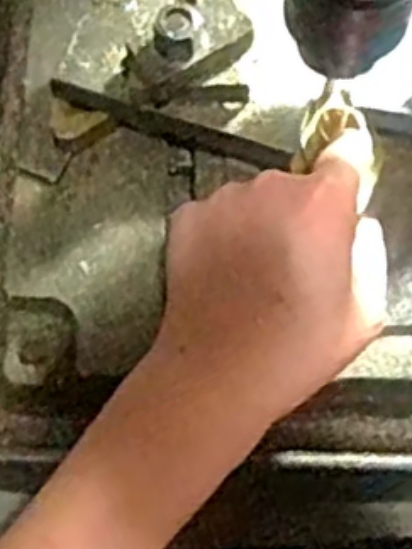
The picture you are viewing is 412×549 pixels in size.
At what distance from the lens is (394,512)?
48.0 cm

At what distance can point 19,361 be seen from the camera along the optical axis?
45.3 centimetres

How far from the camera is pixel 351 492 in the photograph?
0.486m

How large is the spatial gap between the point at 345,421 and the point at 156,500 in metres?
0.153

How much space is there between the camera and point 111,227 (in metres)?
0.454

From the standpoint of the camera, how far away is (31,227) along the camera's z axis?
0.452m

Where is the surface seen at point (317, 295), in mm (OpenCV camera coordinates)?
(39, 7, 342)

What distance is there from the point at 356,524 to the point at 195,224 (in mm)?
190

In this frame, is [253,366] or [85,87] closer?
[253,366]

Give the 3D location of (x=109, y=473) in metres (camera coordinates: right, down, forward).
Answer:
(-0.032, 0.065, 0.328)

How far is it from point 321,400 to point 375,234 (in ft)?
0.314

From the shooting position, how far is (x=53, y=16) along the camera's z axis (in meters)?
0.500

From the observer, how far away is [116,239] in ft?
1.477

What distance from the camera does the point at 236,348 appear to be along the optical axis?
0.338 metres

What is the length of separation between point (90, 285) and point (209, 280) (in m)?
0.100

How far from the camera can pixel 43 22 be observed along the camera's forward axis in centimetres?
50.0

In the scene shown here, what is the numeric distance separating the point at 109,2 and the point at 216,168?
0.116m

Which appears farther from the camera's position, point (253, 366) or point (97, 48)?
point (97, 48)

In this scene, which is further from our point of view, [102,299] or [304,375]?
[102,299]

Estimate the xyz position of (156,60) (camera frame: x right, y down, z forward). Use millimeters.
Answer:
(-22, -94, 416)

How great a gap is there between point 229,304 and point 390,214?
0.137m
